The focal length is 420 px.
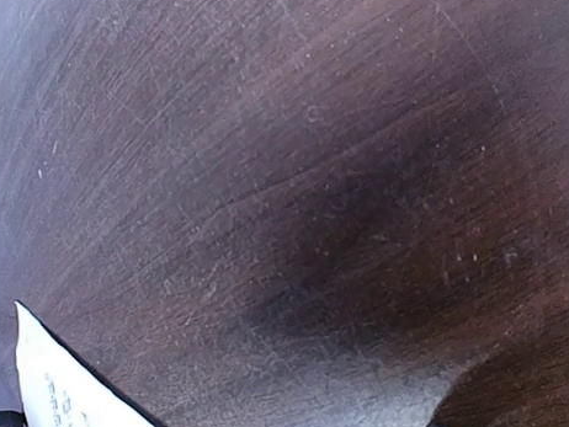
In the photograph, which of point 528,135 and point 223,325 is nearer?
point 528,135

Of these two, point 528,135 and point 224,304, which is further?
point 224,304

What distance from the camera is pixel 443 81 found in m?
0.089

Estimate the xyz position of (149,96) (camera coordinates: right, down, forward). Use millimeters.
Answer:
(-50, -44, 146)

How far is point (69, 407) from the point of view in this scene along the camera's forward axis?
0.648 feet

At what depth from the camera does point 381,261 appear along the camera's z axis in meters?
0.099

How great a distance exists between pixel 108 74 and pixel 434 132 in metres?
0.137

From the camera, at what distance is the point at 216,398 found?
13.1 cm

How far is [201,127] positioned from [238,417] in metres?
0.095

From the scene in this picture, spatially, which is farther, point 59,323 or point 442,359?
point 59,323

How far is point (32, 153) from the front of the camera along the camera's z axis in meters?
0.209

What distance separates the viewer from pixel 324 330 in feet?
0.353

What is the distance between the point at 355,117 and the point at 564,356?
0.249ft

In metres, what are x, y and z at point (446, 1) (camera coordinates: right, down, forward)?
(0.039, -0.051, 0.087)

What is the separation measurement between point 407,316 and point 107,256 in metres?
0.124

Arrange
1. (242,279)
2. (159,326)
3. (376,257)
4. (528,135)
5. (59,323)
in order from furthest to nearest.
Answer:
(59,323) → (159,326) → (242,279) → (376,257) → (528,135)

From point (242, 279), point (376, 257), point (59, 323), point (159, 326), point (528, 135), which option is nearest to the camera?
point (528, 135)

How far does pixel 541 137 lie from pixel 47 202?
217 millimetres

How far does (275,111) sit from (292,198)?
25 millimetres

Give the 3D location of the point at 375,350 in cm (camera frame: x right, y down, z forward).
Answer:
(2.3, 3.4, 10.0)

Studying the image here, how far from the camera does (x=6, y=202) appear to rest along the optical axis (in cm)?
23.6

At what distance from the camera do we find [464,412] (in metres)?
0.086

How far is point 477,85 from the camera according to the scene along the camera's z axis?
8.5cm
